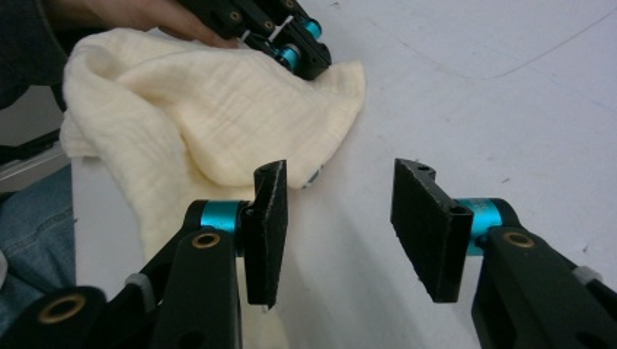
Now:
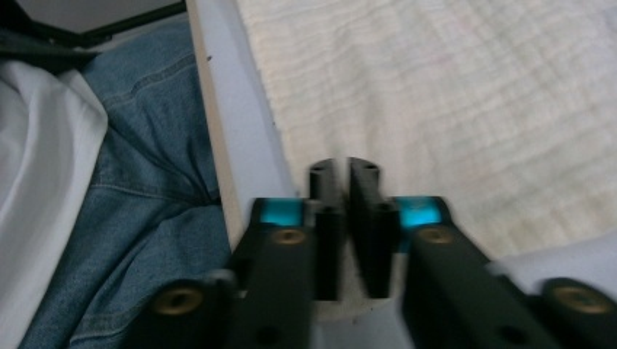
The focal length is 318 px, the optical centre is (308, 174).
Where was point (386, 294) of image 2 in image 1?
on the gripper
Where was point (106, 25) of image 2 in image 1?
[44, 135]
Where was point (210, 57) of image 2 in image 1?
[76, 219]
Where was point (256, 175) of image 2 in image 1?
hidden
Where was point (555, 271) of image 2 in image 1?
out of view
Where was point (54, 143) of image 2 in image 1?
out of view
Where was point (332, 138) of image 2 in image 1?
hidden
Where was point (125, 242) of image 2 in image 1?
out of view
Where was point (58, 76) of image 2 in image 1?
out of view
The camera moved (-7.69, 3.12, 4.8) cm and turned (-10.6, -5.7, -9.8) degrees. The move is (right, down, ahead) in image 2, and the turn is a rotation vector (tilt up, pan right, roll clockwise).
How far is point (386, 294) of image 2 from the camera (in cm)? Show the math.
Same point in image 1: it moves with the camera, so can't triangulate
Estimated depth ≈ 8.0 cm
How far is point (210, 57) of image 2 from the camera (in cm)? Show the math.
Same point in image 1: (76, 219)
Lens distortion: small
Without the rotation = (76, 219) rotated by (10.6, 5.7, 9.8) degrees = (122, 124)
Disparity in x = 122 - 210 = -88 px
Pixels from centre = 122 - 308 = -186 px
Depth = (focal length · move right - pixels from centre · move ahead) / disparity = (318 · (-7.69) - (-186) · 4.8) / (-88) = (-2445.42 - (-892.8)) / (-88) = -1552.62 / (-88) = 17.6 cm
